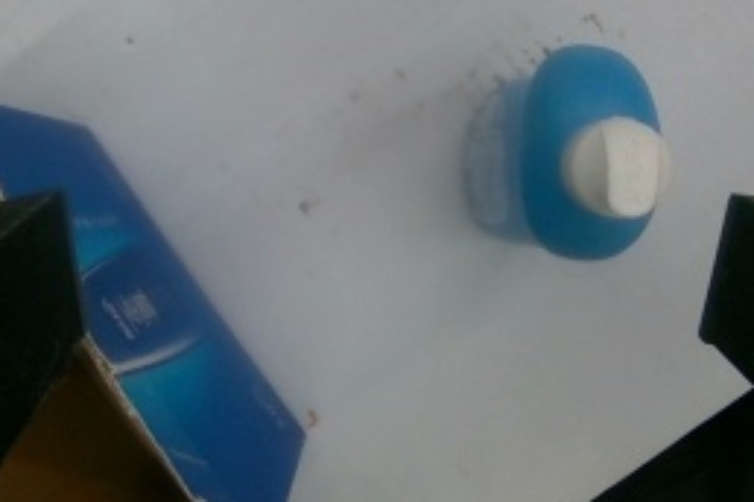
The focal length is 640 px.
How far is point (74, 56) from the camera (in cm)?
41.0
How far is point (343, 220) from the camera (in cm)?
40.2
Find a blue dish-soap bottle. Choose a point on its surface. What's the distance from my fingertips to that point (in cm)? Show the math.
Where the fingertips would meet: pixel (381, 232), depth ≈ 11.4 cm
Blue dish-soap bottle: pixel (580, 170), depth ≈ 21.1 cm
Ahead = object depth - fingertip depth = 21.1 - 11.4 = 9.7 cm
Right of the fingertips ≈ 7.4 cm
Down from the fingertips ≈ -1.4 cm
Straight-line distance = sqrt(ahead^2 + right^2 + down^2) = sqrt(9.7^2 + 7.4^2 + (-1.4)^2) = 12.3 cm
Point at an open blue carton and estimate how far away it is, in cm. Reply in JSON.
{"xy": [159, 328], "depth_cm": 31.4}
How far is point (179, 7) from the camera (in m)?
0.41
